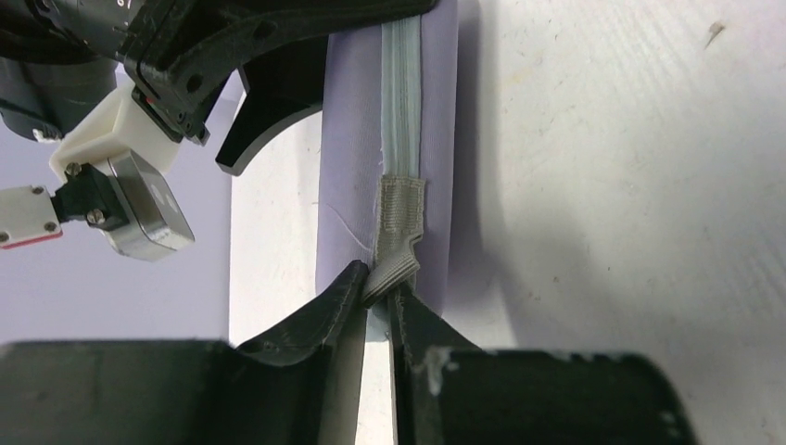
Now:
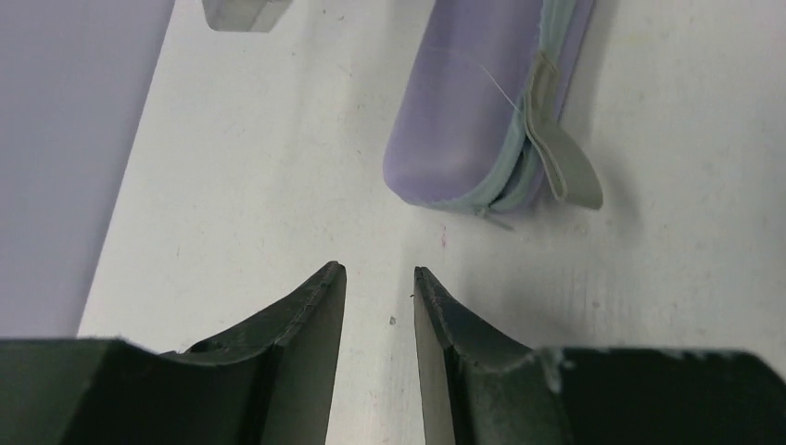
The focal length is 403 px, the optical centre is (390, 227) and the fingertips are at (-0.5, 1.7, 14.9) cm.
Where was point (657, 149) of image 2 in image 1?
[572, 180]
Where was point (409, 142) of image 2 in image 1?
[320, 272]
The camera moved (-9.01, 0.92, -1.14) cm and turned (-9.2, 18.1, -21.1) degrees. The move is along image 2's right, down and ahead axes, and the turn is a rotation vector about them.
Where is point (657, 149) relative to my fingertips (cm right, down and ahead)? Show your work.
Same point in image 1: (572, 180)
Lens distortion: small
With the camera's turn undone = (572, 180) rotated by (9.2, -18.1, 21.1) degrees = (454, 163)
Parallax in x = 454 − 657 = -203 px
Pixels from centre = 454 − 390 = 64 px
Depth = (focal length × move right − pixels from centre × move ahead) ÷ parallax = (403 × (-9.01) − 64 × (-1.14)) ÷ (-203) = (-3631.03 − (-72.96)) ÷ (-203) = -3558.07 ÷ (-203) = 17.5 cm
Right of the camera ≈ 11.8 cm
Down from the camera ≈ -3.4 cm
From the fingertips = (right, down, depth) − fingertips = (11.8, -3.4, 17.5) − (-0.5, 1.7, 14.9) = (12.3, -5.1, 2.6) cm
Between the fingers? no
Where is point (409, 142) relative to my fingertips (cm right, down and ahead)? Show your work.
Same point in image 1: (320, 272)
Lens distortion: small
With the camera's turn undone = (320, 272) rotated by (9.2, -18.1, 21.1) degrees = (178, 153)
Parallax in x = 178 − 409 = -231 px
Pixels from centre = 178 − 390 = -212 px
Depth = (focal length × move right − pixels from centre × move ahead) ÷ parallax = (403 × (-9.01) − (-212) × (-1.14)) ÷ (-231) = (-3631.03 − 241.68) ÷ (-231) = -3872.71 ÷ (-231) = 16.8 cm
Right of the camera = (x − centre x) × depth ÷ focal length = (409 − 390) × 16.8 ÷ 403 = 0.8 cm
Down from the camera = (y − centre y) × depth ÷ focal length = (142 − 227) × 16.8 ÷ 403 = -3.5 cm
From the fingertips = (right, down, depth) − fingertips = (0.8, -3.5, 16.8) − (-0.5, 1.7, 14.9) = (1.3, -5.2, 1.9) cm
Between the fingers? no
